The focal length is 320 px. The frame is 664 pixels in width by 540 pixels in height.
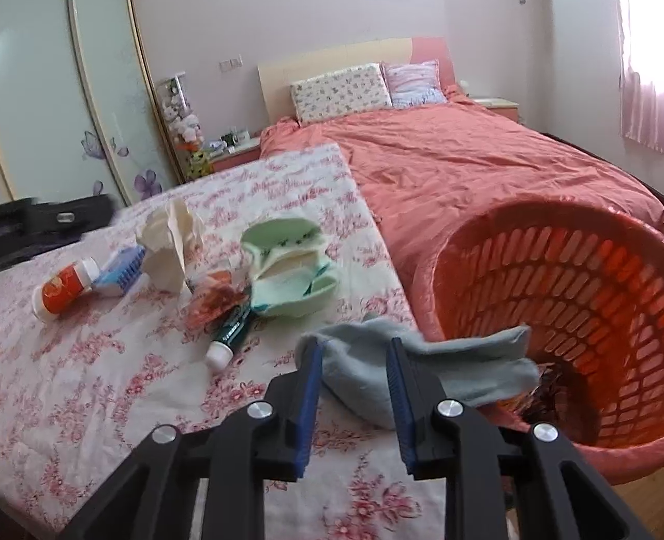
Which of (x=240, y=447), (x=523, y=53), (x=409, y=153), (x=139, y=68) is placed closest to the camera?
(x=240, y=447)

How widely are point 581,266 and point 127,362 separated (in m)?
0.452

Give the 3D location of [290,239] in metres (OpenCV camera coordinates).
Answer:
(-0.036, -0.026, 0.275)

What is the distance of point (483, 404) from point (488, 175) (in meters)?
0.960

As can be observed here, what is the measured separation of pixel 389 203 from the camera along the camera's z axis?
0.838 meters

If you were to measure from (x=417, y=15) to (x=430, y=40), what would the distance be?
0.255m

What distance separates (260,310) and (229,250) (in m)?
0.120

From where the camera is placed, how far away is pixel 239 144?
7.139 ft

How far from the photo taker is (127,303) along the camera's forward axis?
0.267m

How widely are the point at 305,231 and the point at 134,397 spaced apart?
0.191 meters

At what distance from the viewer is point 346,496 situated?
0.110m

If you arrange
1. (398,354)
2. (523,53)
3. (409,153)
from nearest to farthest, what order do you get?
(398,354) → (409,153) → (523,53)

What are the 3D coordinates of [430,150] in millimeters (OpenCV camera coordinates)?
(404, -503, 1221)

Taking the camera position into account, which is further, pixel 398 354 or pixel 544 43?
pixel 544 43

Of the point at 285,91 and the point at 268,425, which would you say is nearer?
the point at 268,425

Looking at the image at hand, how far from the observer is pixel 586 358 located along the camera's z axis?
0.991ft

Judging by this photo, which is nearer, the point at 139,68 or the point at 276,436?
the point at 276,436

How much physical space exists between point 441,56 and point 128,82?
240.3 cm

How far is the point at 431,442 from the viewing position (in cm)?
6.8

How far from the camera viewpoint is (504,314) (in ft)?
1.148

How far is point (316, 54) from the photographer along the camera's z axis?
198.7 cm

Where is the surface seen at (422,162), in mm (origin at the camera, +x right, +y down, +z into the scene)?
(334, -407, 1117)

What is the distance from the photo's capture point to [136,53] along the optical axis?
5.629ft
